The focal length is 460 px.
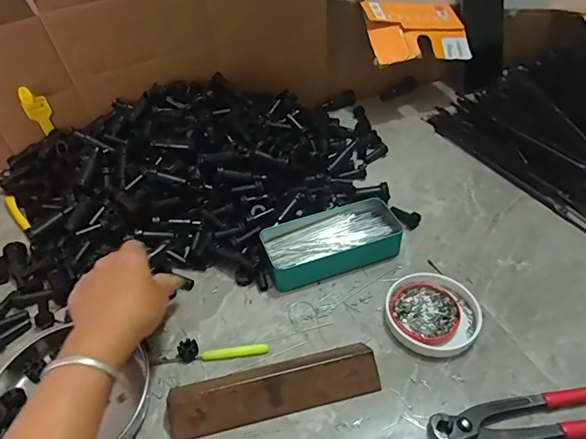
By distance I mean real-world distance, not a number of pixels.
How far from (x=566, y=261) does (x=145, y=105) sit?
1.843 ft

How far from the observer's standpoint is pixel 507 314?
46.7 centimetres

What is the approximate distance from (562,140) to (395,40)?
27.1cm

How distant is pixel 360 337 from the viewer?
45.0cm

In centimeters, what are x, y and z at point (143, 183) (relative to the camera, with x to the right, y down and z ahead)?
(-19.0, -4.6, 57.3)

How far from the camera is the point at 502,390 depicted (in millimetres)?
410

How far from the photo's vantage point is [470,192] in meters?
0.612

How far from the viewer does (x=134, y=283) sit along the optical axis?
37.6cm

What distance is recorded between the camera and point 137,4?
0.594 m

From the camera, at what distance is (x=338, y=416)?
39.4cm

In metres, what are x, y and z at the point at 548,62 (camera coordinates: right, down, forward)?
(0.398, -0.244, 0.718)

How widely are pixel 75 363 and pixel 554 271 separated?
48.3 cm

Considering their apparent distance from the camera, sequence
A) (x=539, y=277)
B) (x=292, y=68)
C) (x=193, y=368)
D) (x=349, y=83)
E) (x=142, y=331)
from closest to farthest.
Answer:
(x=142, y=331), (x=193, y=368), (x=539, y=277), (x=292, y=68), (x=349, y=83)

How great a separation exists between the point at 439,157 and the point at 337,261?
27.6 centimetres

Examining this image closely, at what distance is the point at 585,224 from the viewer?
564 millimetres

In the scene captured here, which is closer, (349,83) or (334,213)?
(334,213)

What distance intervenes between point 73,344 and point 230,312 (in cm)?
17.9

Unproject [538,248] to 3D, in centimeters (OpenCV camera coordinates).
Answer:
(28.1, 3.3, 52.9)

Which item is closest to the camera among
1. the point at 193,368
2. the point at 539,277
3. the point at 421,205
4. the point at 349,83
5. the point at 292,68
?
the point at 193,368

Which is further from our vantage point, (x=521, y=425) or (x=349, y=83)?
(x=349, y=83)

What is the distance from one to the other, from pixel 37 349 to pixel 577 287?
56.8 centimetres

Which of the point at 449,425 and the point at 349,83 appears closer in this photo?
the point at 449,425

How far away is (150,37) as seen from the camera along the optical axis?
0.635 meters
